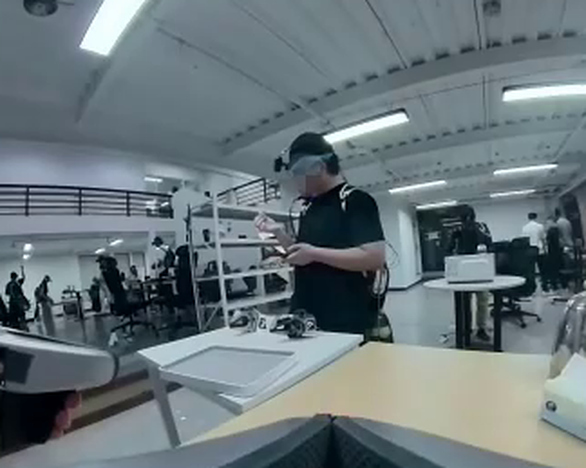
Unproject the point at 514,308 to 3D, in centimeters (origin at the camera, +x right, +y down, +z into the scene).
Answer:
(312.1, 95.6, 301.5)

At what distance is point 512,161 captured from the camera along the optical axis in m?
4.165

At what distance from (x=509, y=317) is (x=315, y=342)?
142.39 inches

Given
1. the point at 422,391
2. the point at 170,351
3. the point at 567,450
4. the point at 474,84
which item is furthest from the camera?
the point at 474,84

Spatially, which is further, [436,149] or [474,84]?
[436,149]

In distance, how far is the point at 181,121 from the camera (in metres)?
3.203

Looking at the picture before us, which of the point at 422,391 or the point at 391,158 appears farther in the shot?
the point at 391,158

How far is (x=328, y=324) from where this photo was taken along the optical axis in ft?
3.843

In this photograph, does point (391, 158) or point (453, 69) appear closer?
point (453, 69)

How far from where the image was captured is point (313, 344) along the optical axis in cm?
96.8

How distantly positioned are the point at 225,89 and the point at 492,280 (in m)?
3.158

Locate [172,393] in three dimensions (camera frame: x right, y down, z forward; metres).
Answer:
(-1.169, 1.421, 2.222)

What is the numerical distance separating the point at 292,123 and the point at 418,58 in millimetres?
1535

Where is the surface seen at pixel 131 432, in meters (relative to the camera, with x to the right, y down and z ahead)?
(-1.244, 1.370, 1.568)

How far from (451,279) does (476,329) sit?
0.990m

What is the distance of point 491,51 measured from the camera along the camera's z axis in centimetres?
188.4

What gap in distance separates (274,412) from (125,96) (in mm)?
3137

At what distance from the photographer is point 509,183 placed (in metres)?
4.335

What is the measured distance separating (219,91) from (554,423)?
10.645 ft

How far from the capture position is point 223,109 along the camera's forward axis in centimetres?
306.2

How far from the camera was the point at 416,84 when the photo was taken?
2.344 meters

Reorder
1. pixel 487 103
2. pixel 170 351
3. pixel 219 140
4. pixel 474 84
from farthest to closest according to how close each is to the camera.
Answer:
pixel 219 140 > pixel 487 103 > pixel 474 84 > pixel 170 351

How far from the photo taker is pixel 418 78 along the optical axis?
7.566 feet
